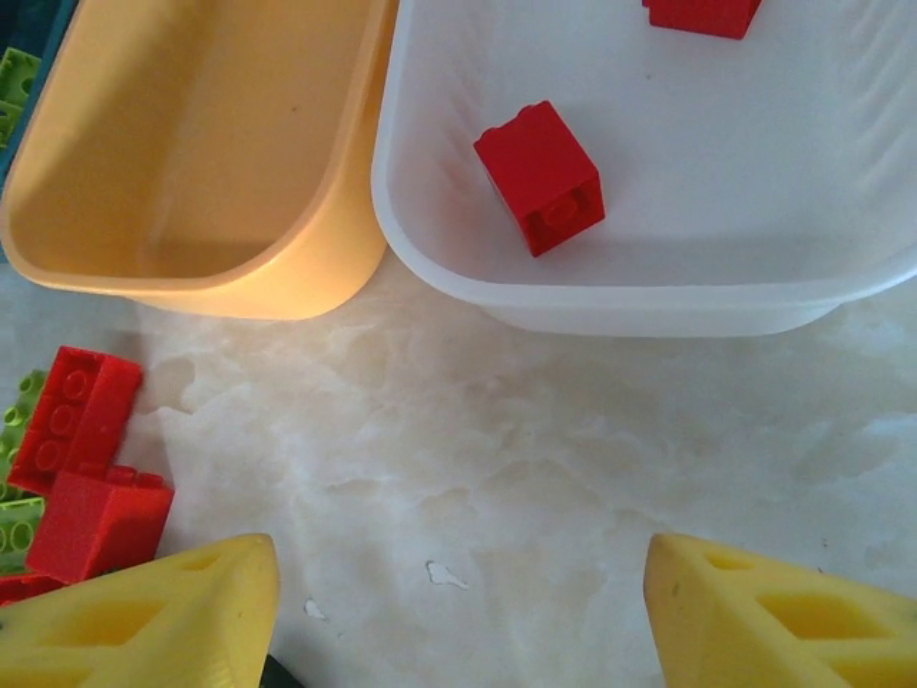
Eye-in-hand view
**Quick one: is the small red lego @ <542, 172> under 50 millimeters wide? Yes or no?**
Yes

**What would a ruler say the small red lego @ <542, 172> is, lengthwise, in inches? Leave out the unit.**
1.9

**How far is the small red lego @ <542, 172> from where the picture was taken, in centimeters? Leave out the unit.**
19.6

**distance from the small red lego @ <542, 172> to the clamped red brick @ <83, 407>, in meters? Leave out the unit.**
0.217

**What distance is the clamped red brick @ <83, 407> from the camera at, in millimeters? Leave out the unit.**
244

